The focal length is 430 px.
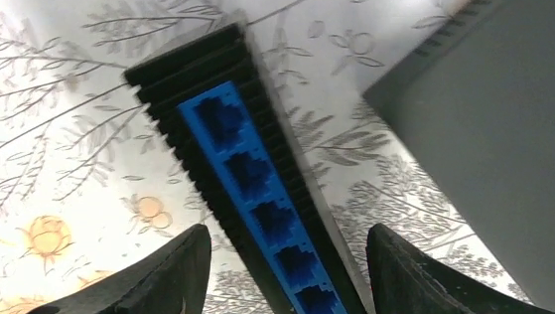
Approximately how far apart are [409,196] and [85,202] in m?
0.135

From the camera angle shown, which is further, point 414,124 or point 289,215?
point 414,124

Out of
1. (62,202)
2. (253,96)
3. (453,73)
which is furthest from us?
(62,202)

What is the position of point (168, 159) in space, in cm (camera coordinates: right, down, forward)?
(-4.3, 0.1, 17.1)

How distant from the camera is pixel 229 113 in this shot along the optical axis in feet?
0.336

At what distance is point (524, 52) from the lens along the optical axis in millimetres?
138

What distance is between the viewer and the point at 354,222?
18.6 centimetres

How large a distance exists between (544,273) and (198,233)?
0.142 metres

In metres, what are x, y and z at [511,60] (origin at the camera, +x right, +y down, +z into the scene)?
(0.076, -0.031, 0.138)

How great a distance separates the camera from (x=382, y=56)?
161 millimetres

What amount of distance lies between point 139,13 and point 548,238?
0.576ft

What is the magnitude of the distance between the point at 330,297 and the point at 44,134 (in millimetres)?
123

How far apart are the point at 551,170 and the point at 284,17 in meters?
0.112

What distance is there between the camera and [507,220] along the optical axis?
0.524 feet

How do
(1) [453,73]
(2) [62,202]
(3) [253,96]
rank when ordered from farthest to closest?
(2) [62,202]
(1) [453,73]
(3) [253,96]

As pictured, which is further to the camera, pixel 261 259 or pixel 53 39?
pixel 53 39

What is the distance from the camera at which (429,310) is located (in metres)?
0.079

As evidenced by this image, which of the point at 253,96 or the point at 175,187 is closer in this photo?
the point at 253,96

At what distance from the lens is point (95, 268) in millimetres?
187

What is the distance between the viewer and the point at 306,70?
0.161m

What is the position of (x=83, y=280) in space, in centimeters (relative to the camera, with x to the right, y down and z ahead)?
(-8.6, 5.5, 18.9)

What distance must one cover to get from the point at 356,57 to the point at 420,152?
0.140 feet

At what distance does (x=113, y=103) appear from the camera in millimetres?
162
